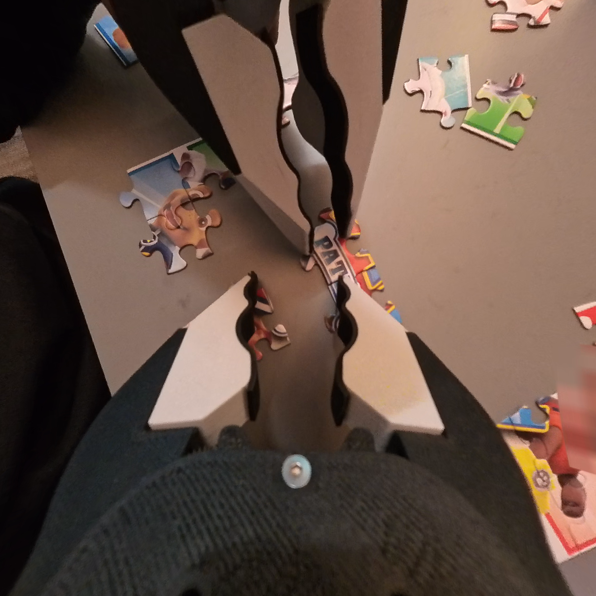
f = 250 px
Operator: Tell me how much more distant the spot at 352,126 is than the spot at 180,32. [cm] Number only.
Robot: 3.5
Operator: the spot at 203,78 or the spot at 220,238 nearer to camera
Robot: spot at 203,78
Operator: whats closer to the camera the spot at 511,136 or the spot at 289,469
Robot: spot at 289,469
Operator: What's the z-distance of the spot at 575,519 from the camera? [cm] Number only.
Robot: 13.8
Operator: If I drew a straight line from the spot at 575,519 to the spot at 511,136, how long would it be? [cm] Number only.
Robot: 22.9
